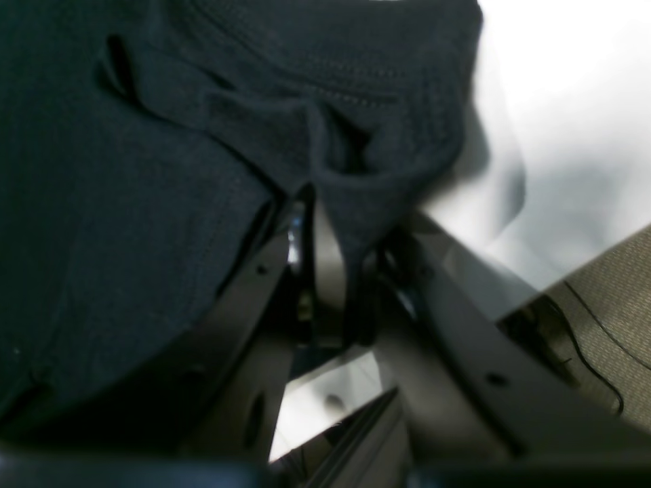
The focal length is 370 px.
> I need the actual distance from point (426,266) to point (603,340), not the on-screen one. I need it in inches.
29.9
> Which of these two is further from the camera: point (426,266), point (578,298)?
point (578,298)
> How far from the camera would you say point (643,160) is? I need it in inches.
3.4
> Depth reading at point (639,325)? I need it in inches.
24.2
